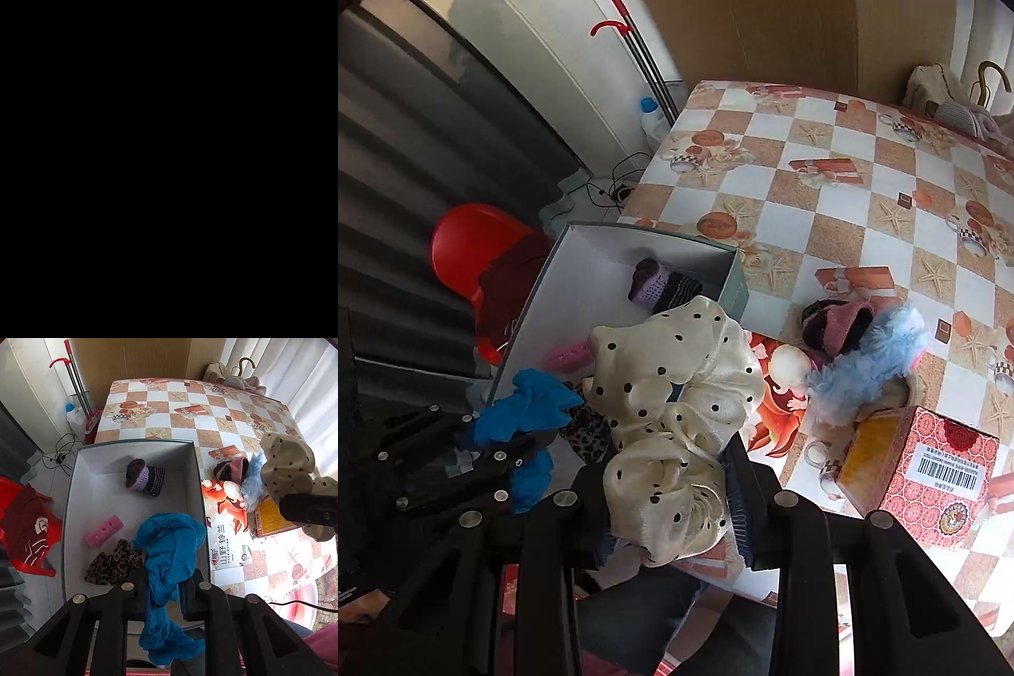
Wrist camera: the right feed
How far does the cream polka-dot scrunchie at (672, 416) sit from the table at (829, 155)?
0.440 m
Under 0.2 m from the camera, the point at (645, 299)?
No
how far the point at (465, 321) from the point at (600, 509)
1.188 m
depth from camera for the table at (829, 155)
0.362 m
